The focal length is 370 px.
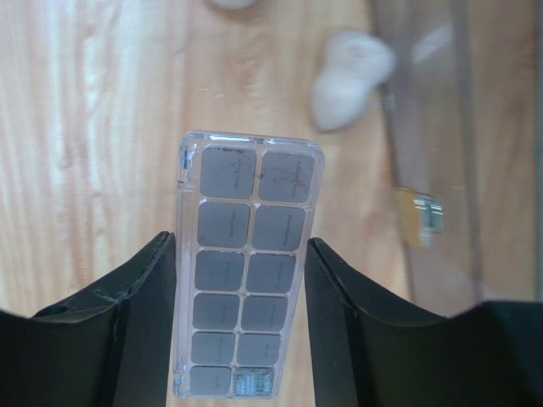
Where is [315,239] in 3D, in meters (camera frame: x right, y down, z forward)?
(0.016, 0.014, 0.139)

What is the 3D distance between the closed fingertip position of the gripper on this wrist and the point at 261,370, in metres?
0.063

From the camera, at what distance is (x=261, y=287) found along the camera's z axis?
0.483 feet

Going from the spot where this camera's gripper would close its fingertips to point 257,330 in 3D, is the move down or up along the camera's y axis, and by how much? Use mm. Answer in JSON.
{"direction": "down", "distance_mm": 38}

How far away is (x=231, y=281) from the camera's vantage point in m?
0.145

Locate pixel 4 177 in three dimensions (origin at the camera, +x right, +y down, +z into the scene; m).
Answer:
(-0.156, -0.015, 0.200)

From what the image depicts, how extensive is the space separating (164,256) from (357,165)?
17.1 centimetres

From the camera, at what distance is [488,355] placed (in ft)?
0.140

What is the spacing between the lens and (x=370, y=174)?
258 mm

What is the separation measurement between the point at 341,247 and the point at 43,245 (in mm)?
200

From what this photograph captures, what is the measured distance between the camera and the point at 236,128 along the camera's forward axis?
226mm

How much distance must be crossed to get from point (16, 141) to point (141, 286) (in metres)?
0.165

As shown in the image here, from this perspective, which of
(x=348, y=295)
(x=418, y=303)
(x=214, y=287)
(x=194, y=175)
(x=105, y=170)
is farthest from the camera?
(x=418, y=303)

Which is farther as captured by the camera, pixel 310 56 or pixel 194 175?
pixel 310 56

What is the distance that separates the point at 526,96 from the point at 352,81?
135 mm

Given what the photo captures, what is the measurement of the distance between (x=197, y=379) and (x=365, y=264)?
0.519 ft

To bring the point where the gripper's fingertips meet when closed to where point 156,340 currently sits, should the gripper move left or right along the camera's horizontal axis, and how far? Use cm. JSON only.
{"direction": "left", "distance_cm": 2.2}

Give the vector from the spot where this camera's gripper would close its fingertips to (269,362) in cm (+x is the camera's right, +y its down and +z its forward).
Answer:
(1.0, 5.5, 1.6)

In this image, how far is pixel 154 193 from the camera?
0.225 meters

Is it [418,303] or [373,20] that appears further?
[418,303]

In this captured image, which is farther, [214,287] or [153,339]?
[214,287]

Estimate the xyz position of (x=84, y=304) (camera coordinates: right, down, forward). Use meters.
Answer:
(-0.040, 0.022, 0.076)

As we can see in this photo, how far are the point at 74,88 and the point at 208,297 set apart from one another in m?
0.142

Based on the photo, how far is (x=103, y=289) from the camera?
0.086 meters

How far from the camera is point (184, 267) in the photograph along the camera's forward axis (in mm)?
141

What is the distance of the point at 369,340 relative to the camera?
0.233 ft

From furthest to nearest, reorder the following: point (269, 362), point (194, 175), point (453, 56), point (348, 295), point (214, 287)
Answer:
point (453, 56)
point (269, 362)
point (214, 287)
point (194, 175)
point (348, 295)
